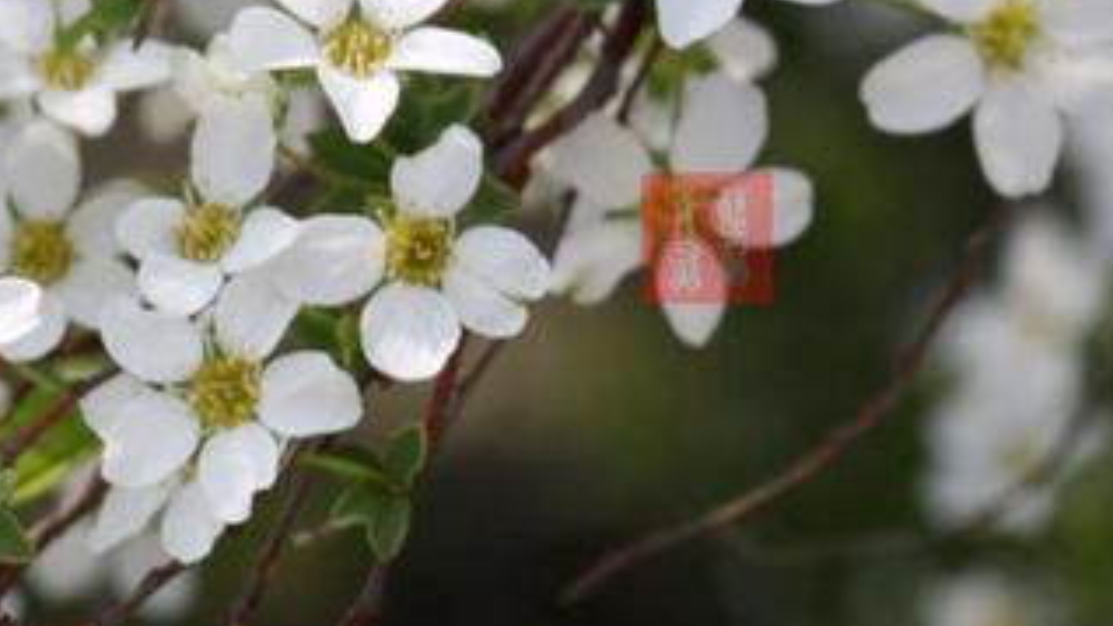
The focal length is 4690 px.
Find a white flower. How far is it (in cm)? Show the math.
Position in the image: (211, 396)
Endpoints: (82, 410), (355, 382)
Span in pixels = sqrt((355 - 82)^2 + (410 - 382)^2) = 274 px
True span: about 1.3 cm
Distance from the camera = focal length * true span / span in pixels = 4690 * 1.3 / 274 = 22.3 cm
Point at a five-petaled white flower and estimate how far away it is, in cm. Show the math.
Position in the image: (421, 264)
Endpoints: (288, 292), (530, 243)
Span in pixels = sqrt((530 - 288)^2 + (292 - 243)^2) = 247 px
True span: about 1.2 cm
Distance from the camera = focal length * true span / span in pixels = 4690 * 1.2 / 247 = 22.8 cm
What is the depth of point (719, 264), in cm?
25.3
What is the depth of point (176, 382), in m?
0.231
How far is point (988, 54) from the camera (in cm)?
24.9
